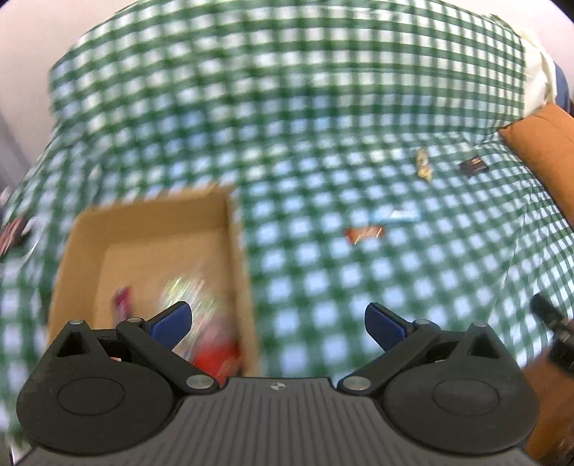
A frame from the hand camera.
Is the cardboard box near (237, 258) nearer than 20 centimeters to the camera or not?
no
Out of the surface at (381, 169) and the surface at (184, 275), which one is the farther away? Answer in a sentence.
The farther one is the surface at (381, 169).
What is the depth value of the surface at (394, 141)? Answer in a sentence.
The depth is 64 centimeters.
